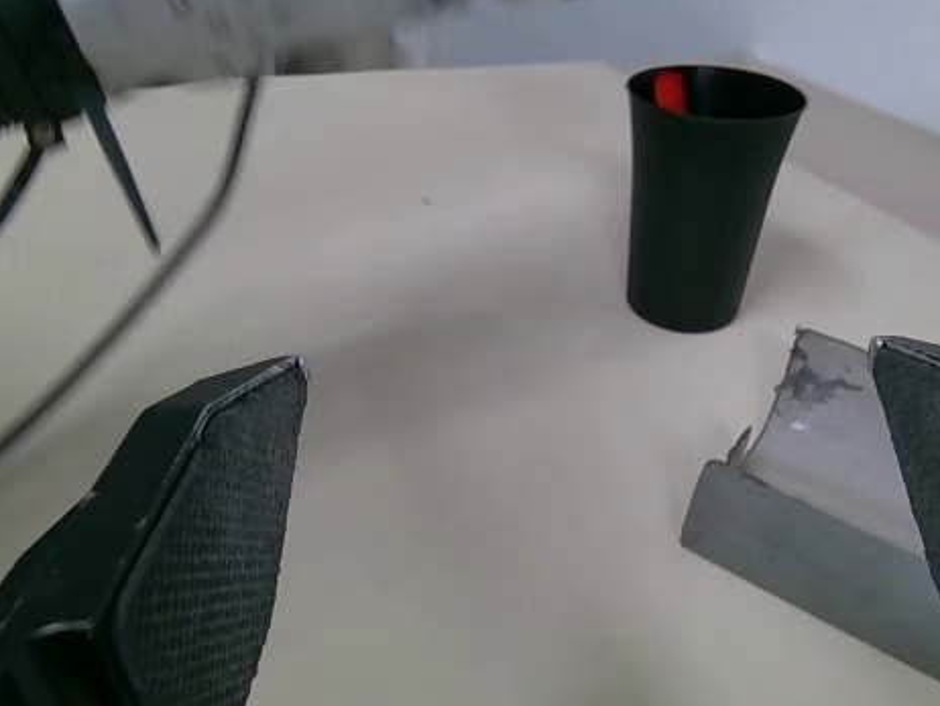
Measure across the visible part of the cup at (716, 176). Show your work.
Real span ≈ 12.5 cm
Edges: (716, 68), (716, 328)
Apparent span = 328 - 68 = 260 px
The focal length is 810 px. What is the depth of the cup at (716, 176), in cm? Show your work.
Distance = focal length * real span / apparent span = 810 * 12.5 / 260 = 38.9 cm
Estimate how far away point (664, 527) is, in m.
0.286
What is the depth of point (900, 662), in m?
0.244
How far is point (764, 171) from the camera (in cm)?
35.3
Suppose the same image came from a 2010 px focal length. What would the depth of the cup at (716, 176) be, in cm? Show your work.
Distance = focal length * real span / apparent span = 2010 * 12.5 / 260 = 96.6 cm
